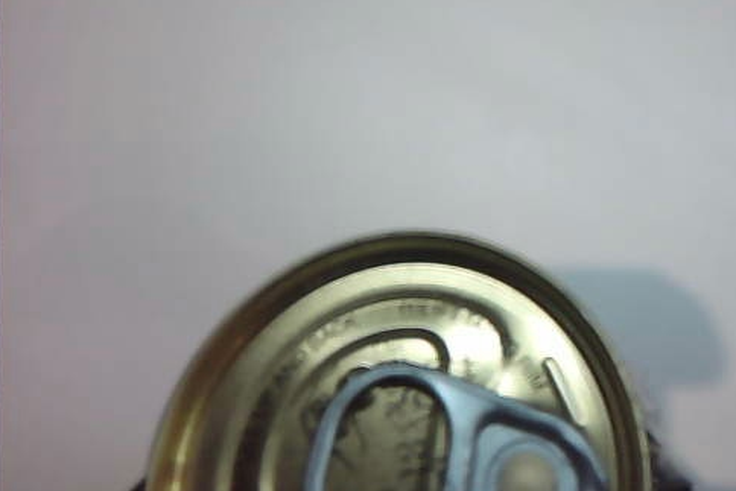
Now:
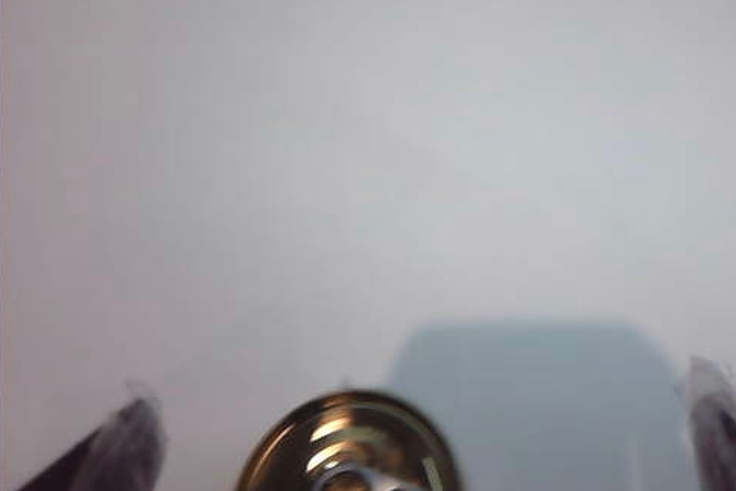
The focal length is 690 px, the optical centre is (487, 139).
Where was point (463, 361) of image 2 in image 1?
hidden
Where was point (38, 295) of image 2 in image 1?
[120, 217]
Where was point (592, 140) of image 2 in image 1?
[720, 81]
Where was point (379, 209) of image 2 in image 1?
[480, 145]
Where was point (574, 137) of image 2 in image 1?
[699, 77]
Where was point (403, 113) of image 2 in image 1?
[507, 43]
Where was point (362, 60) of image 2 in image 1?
out of view
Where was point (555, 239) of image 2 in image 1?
[677, 189]
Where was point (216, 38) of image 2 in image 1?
out of view
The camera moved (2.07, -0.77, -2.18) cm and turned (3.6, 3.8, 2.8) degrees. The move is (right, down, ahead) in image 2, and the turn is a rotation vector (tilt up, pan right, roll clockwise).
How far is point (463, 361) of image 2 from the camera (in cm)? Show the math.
In image 1: hidden, so can't triangulate
Estimated depth ~ 21.0 cm
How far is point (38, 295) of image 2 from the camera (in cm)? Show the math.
In image 1: (120, 217)
Lens distortion: small
Corrected for the turn = (120, 217) rotated by (-3.6, -3.8, -2.8) degrees = (60, 285)
Disparity in x = 60 - 38 = 22 px
Pixels from centre = 60 - 487 = -427 px
Depth = (focal length * move right - pixels from centre * move ahead) / disparity = (690 * 2.07 - (-427) * (-2.18)) / 22 = (1428.3 - 930.86) / 22 = 497.44 / 22 = 22.6 cm
